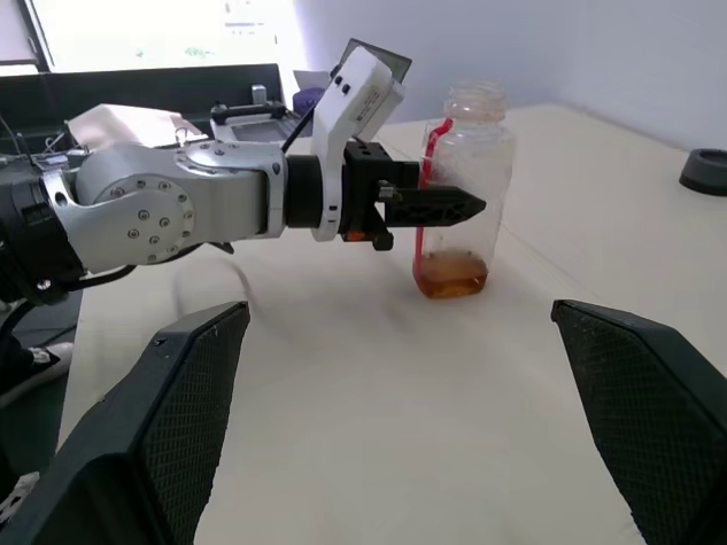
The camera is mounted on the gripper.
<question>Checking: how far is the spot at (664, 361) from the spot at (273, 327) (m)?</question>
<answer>The vector from the spot at (664, 361) to the spot at (273, 327) has a length of 0.297 m.</answer>
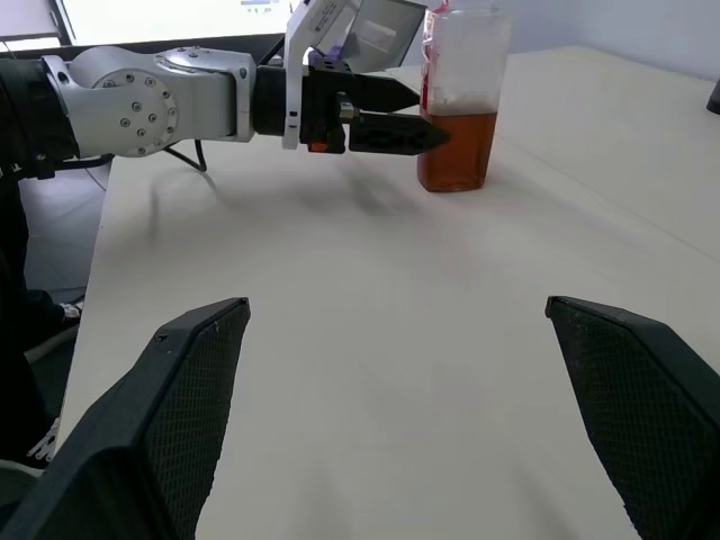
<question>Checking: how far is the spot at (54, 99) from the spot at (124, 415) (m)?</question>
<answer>The vector from the spot at (54, 99) to the spot at (124, 415) has a length of 0.283 m.</answer>
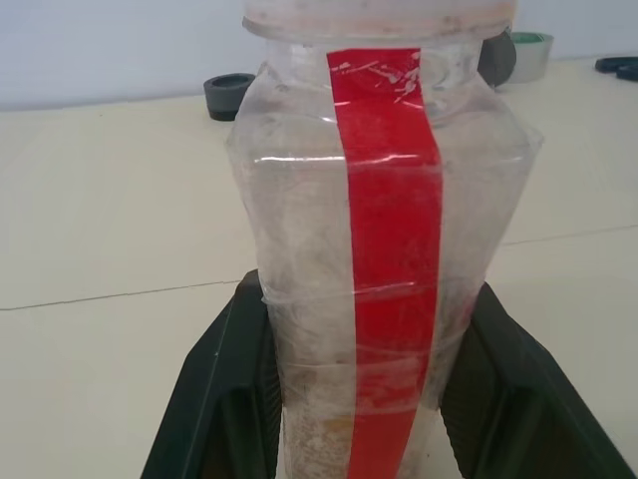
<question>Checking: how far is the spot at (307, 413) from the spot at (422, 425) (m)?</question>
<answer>The vector from the spot at (307, 413) to the spot at (422, 425) has a length of 0.022 m.</answer>
